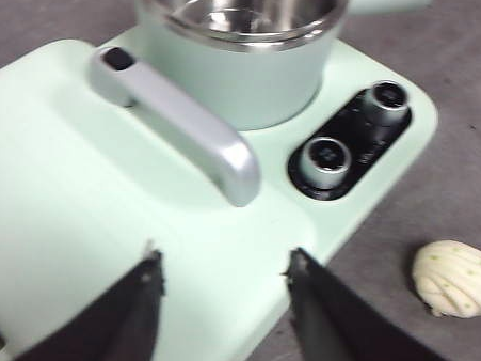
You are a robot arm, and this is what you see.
approach-axis distance from the jaw tips to the silver handle seen at (124, 79)	0.190 m
gap fingertips the smooth cream-white bun	0.270 m
required lateral move for the silver handle seen at (124, 79)	left
